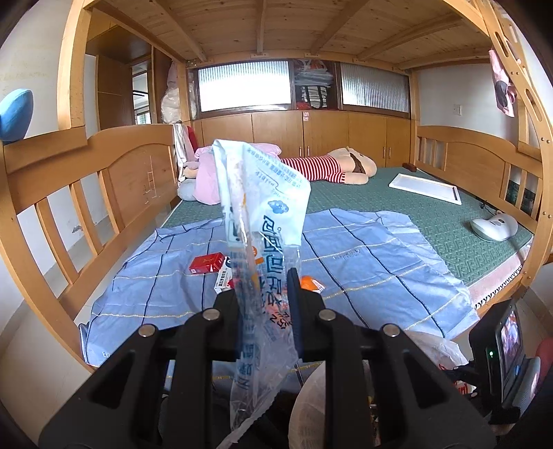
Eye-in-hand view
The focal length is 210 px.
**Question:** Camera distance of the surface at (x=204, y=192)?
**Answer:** 1044 millimetres

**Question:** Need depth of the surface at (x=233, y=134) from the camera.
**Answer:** 1487 millimetres

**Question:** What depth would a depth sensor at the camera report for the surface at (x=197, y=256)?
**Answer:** 636 millimetres

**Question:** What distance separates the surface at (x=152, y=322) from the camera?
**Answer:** 395 millimetres

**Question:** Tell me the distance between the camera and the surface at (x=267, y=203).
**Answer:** 108 millimetres

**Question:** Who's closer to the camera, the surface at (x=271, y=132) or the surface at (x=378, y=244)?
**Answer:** the surface at (x=378, y=244)

